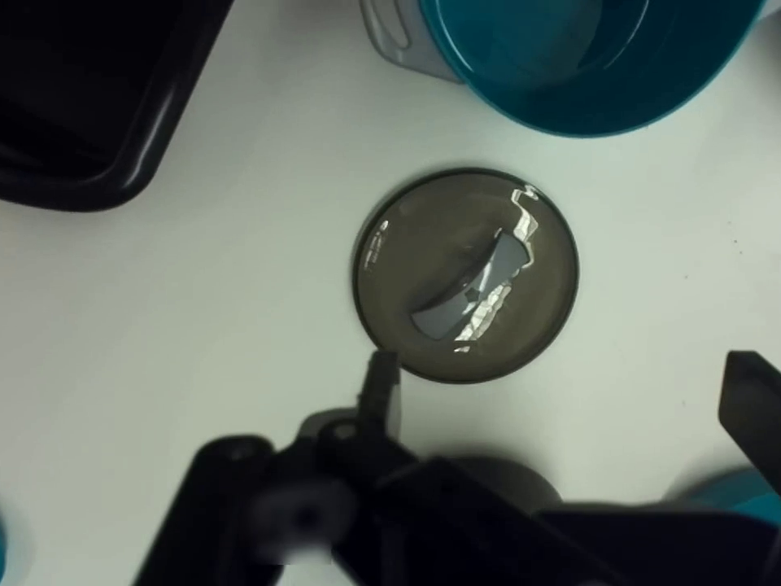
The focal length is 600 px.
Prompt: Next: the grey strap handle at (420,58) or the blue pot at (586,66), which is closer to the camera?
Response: the grey strap handle

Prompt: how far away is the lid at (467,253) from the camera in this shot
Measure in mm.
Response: 293 millimeters

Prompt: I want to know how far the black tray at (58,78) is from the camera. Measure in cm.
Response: 24.5 centimeters

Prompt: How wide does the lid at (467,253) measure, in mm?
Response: 113 millimeters

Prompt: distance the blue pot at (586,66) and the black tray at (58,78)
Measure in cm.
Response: 22.2 centimeters

